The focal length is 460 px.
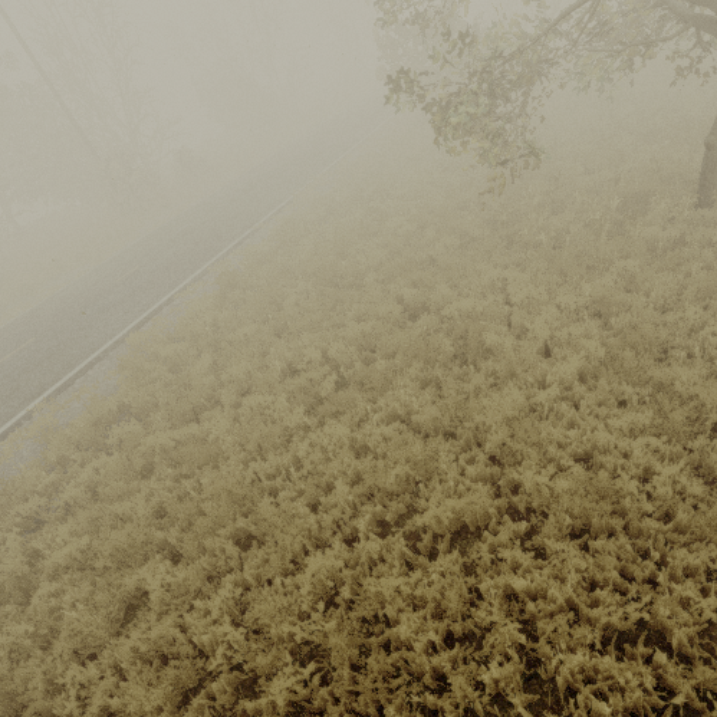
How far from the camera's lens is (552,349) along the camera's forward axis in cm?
780

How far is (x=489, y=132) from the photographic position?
34.9 feet

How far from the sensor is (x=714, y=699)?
3620 millimetres

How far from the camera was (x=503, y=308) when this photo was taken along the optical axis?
8.84 m

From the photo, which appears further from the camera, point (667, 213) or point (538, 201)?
point (538, 201)

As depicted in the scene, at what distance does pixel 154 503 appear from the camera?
7.53m

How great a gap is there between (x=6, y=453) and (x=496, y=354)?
410 inches

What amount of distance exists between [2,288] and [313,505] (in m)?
22.5

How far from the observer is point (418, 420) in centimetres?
709

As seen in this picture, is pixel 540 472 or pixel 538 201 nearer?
pixel 540 472

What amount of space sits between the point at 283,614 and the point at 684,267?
8.72 m

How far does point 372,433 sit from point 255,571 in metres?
2.62

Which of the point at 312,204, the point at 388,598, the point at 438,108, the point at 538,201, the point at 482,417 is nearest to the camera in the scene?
the point at 388,598

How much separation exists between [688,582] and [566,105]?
21.4 meters

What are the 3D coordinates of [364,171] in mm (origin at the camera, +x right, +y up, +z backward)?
(312, 7845, -20025)

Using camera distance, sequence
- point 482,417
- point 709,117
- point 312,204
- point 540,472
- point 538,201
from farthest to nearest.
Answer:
point 312,204 > point 709,117 > point 538,201 > point 482,417 > point 540,472

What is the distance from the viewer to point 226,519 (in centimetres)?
650

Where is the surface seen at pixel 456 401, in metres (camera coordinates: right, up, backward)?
(1.54, -0.68, -7.08)

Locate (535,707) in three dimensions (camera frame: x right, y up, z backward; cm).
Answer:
(166, -327, -399)

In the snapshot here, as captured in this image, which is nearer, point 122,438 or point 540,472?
point 540,472

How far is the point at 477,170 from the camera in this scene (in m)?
16.6

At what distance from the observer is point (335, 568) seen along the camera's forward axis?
5564mm
